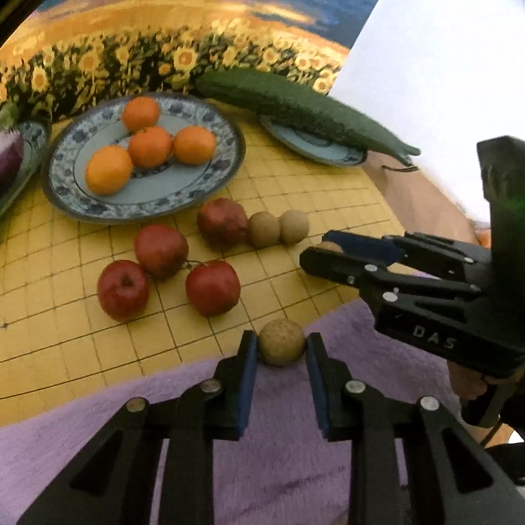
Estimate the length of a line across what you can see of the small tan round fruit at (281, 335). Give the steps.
Actual size ≈ 2.4 cm
Endpoints: (281, 318), (281, 366)
Size in pixels = 366 - 318 = 48 px
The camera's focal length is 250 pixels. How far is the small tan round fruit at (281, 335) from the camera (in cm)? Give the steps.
Depth = focal length · actual size / size in pixels = 250 · 2.4 / 48 = 12.5 cm
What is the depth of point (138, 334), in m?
0.120
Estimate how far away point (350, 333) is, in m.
0.162
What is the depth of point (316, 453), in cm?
11.6
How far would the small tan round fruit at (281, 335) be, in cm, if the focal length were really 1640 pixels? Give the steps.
Depth = focal length · actual size / size in pixels = 1640 · 2.4 / 48 = 82.0 cm
